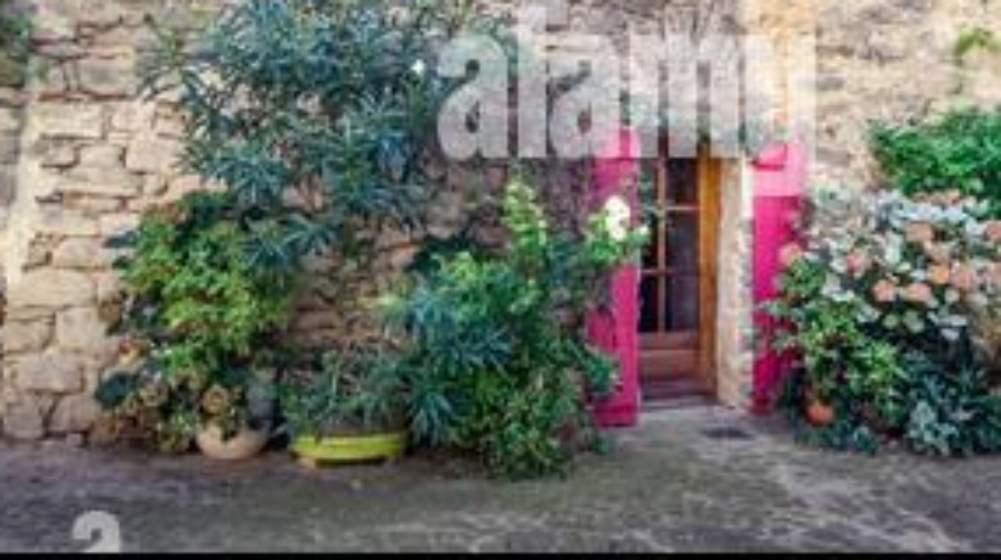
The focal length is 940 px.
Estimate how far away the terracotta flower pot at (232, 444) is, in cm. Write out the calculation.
Endpoints: (195, 437), (268, 442)
Real span ≈ 37.6 cm
Apparent span = √((268 − 195)² + (442 − 437)²) = 73 px
Depth = focal length × real span ÷ apparent span = 940 × 37.6 ÷ 73 = 484.2 cm
